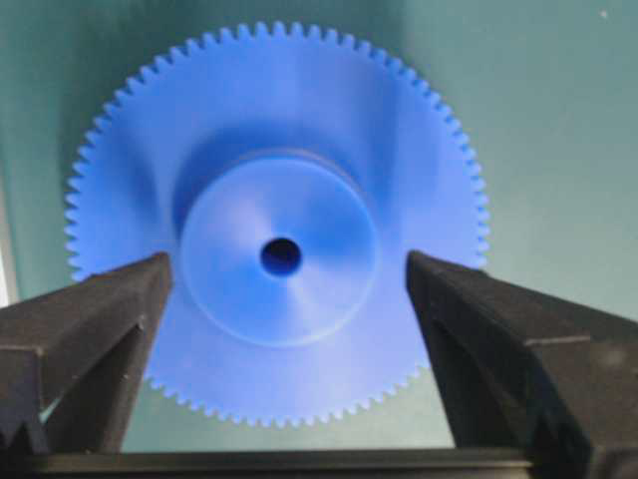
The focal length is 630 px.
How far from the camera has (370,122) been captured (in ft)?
0.567

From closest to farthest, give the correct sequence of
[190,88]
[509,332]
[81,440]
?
[509,332] → [81,440] → [190,88]

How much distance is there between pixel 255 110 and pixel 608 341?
0.107 m

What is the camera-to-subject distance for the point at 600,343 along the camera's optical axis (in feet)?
0.316

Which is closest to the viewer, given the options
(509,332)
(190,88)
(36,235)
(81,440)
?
(509,332)

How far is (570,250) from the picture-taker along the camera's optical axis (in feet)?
0.657

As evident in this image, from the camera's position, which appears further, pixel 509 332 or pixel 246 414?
pixel 246 414

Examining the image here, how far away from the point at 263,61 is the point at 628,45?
106mm

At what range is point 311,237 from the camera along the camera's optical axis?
173 mm

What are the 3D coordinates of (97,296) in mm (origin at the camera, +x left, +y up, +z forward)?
(41, -12, 124)

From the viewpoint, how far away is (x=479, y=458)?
91 millimetres

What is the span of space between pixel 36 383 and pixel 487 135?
5.59 inches

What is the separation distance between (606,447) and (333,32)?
122mm

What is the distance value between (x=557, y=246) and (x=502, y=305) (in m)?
0.095

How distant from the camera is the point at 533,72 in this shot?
0.183 m

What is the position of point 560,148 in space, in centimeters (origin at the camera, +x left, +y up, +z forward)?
(-7.6, 2.6, 19.0)

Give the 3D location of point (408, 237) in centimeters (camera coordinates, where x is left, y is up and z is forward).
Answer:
(-2.9, -0.1, 18.3)

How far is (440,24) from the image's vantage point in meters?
0.178

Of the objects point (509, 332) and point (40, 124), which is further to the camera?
point (40, 124)

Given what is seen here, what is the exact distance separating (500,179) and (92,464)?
0.468 ft

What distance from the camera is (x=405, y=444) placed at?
21.9cm

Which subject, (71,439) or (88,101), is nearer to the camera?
(71,439)

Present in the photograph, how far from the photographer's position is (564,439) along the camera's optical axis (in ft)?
0.287
